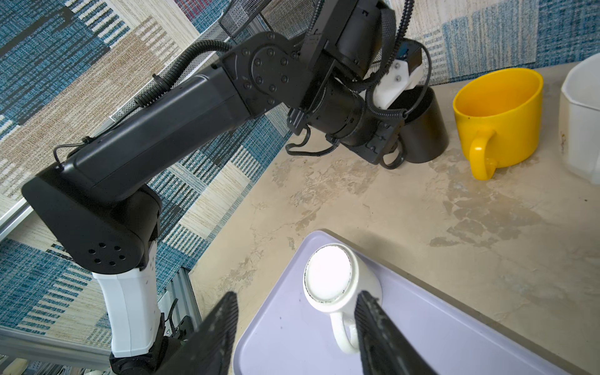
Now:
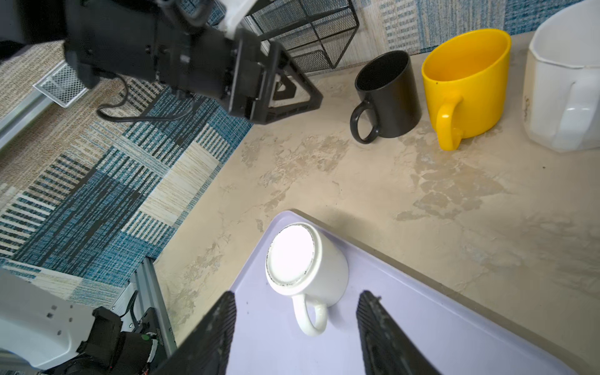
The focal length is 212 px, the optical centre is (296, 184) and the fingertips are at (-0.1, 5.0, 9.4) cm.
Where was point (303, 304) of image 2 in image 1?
[340, 322]
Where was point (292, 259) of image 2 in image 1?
[330, 277]
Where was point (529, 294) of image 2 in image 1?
[575, 329]
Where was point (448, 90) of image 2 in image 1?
[481, 124]
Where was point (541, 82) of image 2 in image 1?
[575, 123]
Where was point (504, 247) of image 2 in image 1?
[546, 279]
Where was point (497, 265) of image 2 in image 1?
[539, 297]
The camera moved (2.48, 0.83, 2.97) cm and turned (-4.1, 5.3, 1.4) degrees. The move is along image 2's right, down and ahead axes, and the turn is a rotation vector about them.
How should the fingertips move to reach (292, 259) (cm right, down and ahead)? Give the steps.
Match in image 1: (330, 277)
Lens distortion: small
Without the rotation = (330, 277) rotated by (4.1, -5.3, -1.4) degrees = (311, 258)
Disparity in x = 311 − 292 = 19 px
Pixels from centre = 311 − 296 = 15 px
Depth = (focal length × move right − pixels from centre × move ahead) / disparity = (212 × 2.48 − 15 × 2.97) / 19 = (525.76 − 44.55) / 19 = 481.21 / 19 = 25.3 cm
Right of the camera ≈ -0.5 cm
Down from the camera ≈ 8.3 cm
Offset = (right, down, depth) − fingertips = (-0.5, 8.3, 25.3) − (-0.1, 5.0, 9.4) = (-0.4, 3.3, 15.9) cm
Would closing now pinch that exact spot? no
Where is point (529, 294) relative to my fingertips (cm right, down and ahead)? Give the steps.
Match in image 1: (575, 329)
Lens distortion: small
Without the rotation = (575, 329) rotated by (4.1, -5.3, -1.4) degrees = (520, 289)
Disparity in x = 520 − 529 = -9 px, too small to triangulate
Estimated depth ≈ 18.8 cm
Right of the camera ≈ 20.8 cm
Down from the camera ≈ 9.2 cm
Offset = (right, down, depth) − fingertips = (20.8, 9.2, 18.8) − (-0.1, 5.0, 9.4) = (20.9, 4.2, 9.4) cm
Would closing now pinch that exact spot? no
